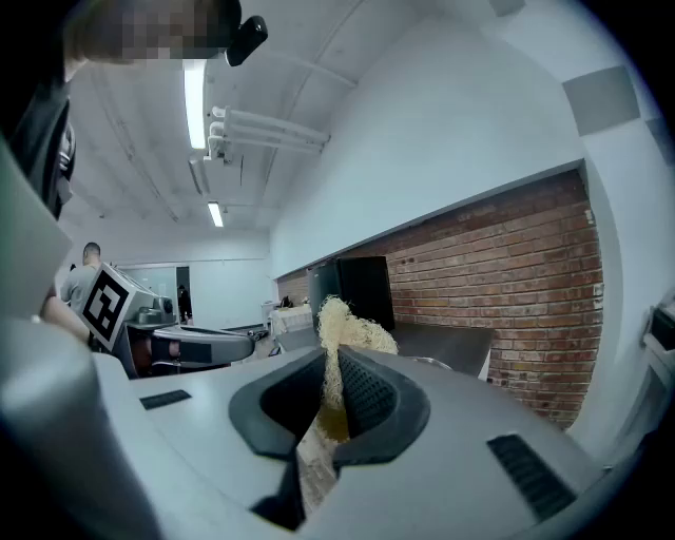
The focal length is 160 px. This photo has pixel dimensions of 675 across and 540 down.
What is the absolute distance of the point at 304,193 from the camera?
89.96 inches

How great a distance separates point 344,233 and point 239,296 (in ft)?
12.983

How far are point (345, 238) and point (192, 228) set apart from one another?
15.465ft

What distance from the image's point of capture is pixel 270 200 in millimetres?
3354

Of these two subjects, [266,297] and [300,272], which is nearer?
[300,272]

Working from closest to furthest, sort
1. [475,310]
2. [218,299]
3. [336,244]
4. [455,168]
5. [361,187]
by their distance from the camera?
[455,168] → [475,310] → [361,187] → [336,244] → [218,299]

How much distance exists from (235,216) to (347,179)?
11.731 ft

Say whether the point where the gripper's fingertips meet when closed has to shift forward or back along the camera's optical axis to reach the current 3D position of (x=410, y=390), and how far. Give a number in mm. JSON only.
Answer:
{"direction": "back", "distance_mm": 57}

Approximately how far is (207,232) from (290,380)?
5304 millimetres

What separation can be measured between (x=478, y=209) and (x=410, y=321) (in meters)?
0.834

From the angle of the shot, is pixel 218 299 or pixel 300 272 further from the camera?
pixel 218 299

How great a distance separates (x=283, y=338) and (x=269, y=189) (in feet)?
9.838

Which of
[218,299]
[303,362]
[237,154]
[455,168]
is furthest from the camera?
[218,299]

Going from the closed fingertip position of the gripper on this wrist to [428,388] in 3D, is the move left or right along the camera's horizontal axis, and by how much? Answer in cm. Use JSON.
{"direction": "right", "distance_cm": 4.3}

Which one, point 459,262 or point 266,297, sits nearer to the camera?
point 459,262

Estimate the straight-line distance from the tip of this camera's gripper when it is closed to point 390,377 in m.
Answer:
0.055

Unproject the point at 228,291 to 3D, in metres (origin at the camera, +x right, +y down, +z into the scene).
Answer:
(-2.970, 0.699, 3.908)

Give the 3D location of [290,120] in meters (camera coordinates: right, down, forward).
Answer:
(-0.585, -1.912, 1.606)

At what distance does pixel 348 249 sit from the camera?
1559 millimetres

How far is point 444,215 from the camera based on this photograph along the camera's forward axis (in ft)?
2.692

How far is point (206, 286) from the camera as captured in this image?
361.3 centimetres

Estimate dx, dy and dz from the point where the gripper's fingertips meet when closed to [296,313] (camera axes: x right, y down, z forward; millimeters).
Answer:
(-505, 578, 1932)

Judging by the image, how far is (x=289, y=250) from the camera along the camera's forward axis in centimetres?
298.4

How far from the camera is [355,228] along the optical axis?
4.367 ft

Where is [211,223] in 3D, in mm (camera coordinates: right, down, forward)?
(-3589, -1262, 3844)

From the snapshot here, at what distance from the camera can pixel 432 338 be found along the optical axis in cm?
71.4

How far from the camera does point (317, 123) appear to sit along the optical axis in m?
1.716
